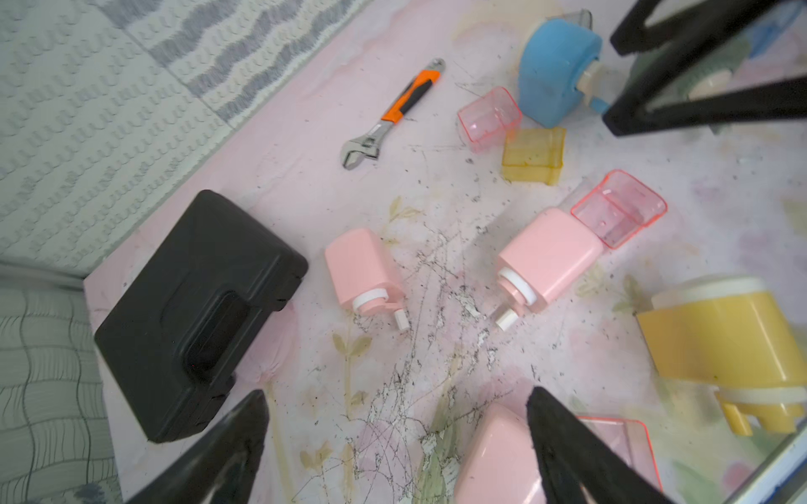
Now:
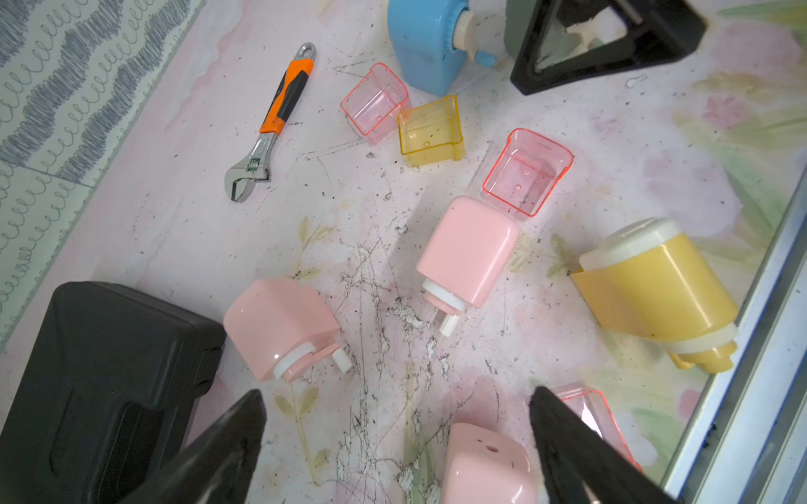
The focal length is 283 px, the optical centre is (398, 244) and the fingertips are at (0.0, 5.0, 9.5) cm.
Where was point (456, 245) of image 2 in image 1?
[542, 244]
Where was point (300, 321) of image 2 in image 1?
[385, 269]
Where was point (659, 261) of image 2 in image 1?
[741, 308]
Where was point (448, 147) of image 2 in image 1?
[546, 169]
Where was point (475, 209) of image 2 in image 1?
[566, 220]
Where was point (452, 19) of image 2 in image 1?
[582, 64]
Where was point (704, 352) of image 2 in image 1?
[770, 405]
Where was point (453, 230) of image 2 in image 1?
[543, 231]
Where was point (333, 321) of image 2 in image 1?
[402, 285]
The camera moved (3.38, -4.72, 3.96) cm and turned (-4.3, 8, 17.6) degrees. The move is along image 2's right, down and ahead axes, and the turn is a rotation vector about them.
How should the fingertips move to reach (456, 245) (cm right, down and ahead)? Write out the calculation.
Same point in image 1: (542, 244)
Lens distortion: small
With the camera's turn undone = (542, 244) rotated by (4.3, -8, -17.6) degrees = (487, 188)
Disparity in y = 188 - 245 = -57 px
Pixels from centre = 188 - 244 = -56 px
Depth = (focal length · move down - pixels from centre · move ahead) / disparity = (283 · (-4.72) - (-56) · 3.96) / (-57) = (-1335.76 - (-221.76)) / (-57) = -1114 / (-57) = 19.5 cm
Right of the camera = (x - centre x) · depth / focal length = (456 - 398) · 19.5 / 283 = 4.0 cm
Down from the camera = (y - centre y) · depth / focal length = (245 - 244) · 19.5 / 283 = 0.1 cm
From the fingertips = (right, down, depth) - fingertips = (4.0, 0.1, 19.5) - (0.0, 5.0, 9.5) = (4.0, -4.9, 10.0) cm
Between the fingers? no
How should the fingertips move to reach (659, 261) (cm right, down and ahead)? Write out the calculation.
Same point in image 1: (741, 308)
Lens distortion: small
With the camera's turn undone = (741, 308) rotated by (4.3, -8, -17.6) degrees = (657, 193)
Disparity in y = 193 - 261 = -68 px
Pixels from centre = 193 - 244 = -51 px
Depth = (focal length · move down - pixels from centre · move ahead) / disparity = (283 · (-4.72) - (-51) · 3.96) / (-68) = (-1335.76 - (-201.96)) / (-68) = -1133.8 / (-68) = 16.7 cm
Right of the camera = (x - centre x) · depth / focal length = (659 - 398) · 16.7 / 283 = 15.4 cm
Down from the camera = (y - centre y) · depth / focal length = (261 - 244) · 16.7 / 283 = 1.0 cm
From the fingertips = (right, down, depth) - fingertips = (15.4, 1.0, 16.7) - (0.0, 5.0, 9.5) = (15.4, -4.0, 7.2) cm
Between the fingers? no
